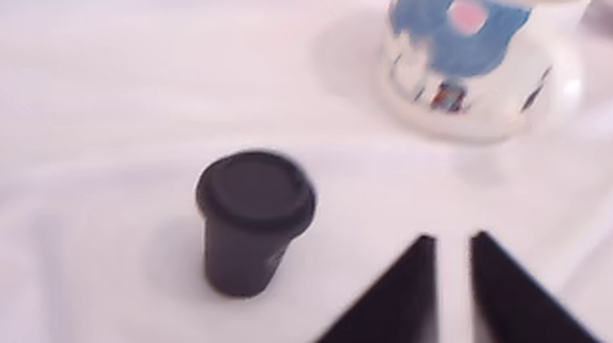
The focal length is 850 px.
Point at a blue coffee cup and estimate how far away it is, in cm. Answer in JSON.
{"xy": [478, 17], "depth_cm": 32.9}
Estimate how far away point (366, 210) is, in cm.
32.7
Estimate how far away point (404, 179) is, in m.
0.346
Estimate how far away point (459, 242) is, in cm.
32.5
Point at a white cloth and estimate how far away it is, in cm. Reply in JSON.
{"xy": [33, 85], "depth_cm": 33.1}
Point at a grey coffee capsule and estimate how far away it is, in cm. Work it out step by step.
Pixel: (253, 219)
Edges: (250, 150), (266, 287)
Size in pixels = √((266 − 250)² + (287 − 150)²) = 138 px
Actual size ≈ 4.5 cm
Distance = focal length × actual size / size in pixels = 850 × 4.5 / 138 = 27.7 cm
